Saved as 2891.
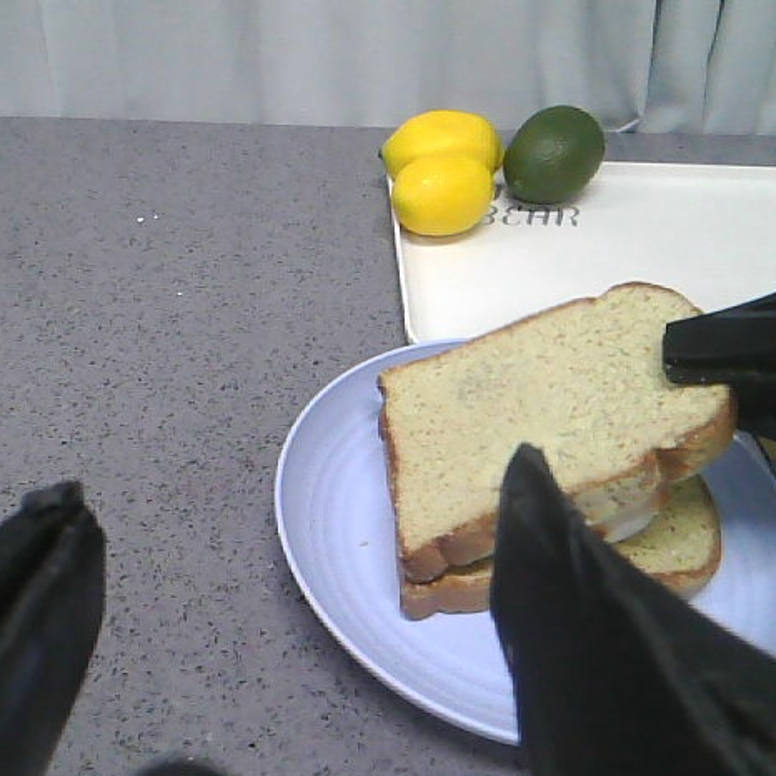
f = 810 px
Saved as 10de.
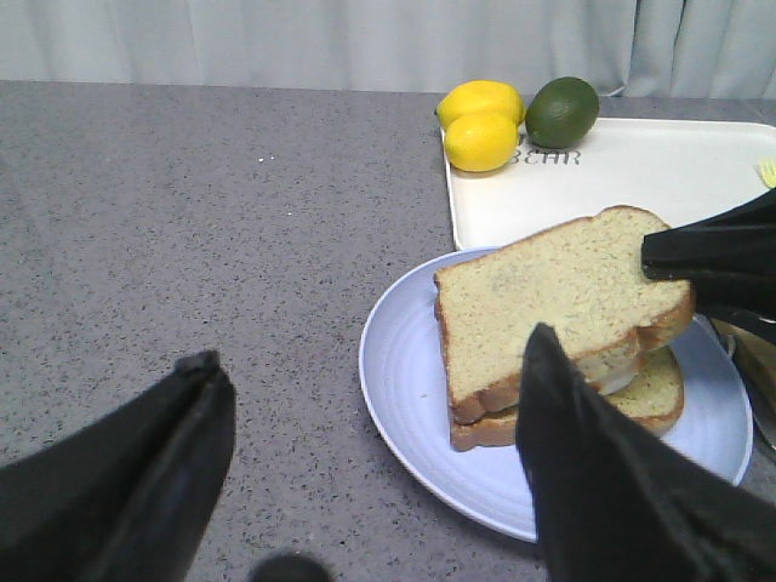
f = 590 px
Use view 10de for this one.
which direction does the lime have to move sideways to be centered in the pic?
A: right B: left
B

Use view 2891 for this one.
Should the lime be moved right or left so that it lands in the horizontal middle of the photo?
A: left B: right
A

